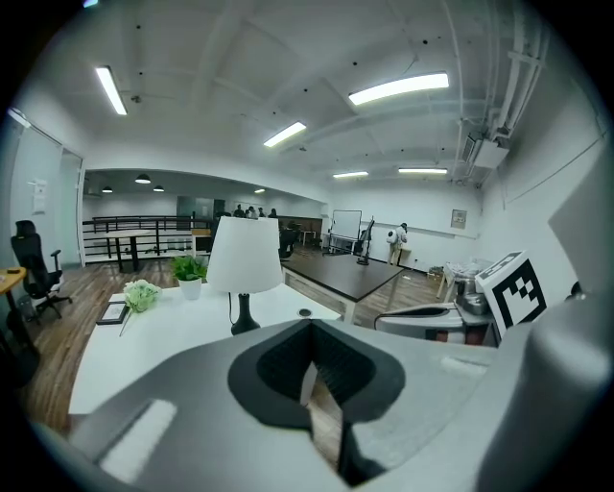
<question>Guess how far the potted plant at <189, 275> is from the lens. (in centimetres)</question>
<answer>47</answer>
<question>I'm checking: the surface at <328, 211> further than 320 centimeters from the camera? Reply YES or NO.</question>
<answer>YES</answer>
<question>Tell me how far into the scene the upright white-shaded lamp at <244, 259> sits, measured from the camera. (in centimetres)</question>
<answer>32</answer>
